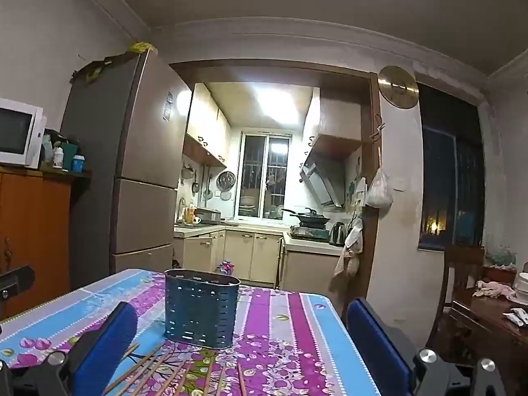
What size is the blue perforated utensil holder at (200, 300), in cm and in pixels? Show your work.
Actual size ≈ 13.9 cm
Opposite edges: (165, 304), (235, 313)
Size in pixels = √((235 − 165)² + (313 − 304)²) = 71 px
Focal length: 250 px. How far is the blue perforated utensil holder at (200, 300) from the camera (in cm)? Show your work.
Depth = focal length × actual size ÷ size in pixels = 250 × 13.9 ÷ 71 = 48.9 cm
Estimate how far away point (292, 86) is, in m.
2.260
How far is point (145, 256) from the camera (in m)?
1.275
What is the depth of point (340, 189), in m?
2.355
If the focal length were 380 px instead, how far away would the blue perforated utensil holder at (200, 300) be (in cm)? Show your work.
Depth = focal length × actual size ÷ size in pixels = 380 × 13.9 ÷ 71 = 74.4 cm
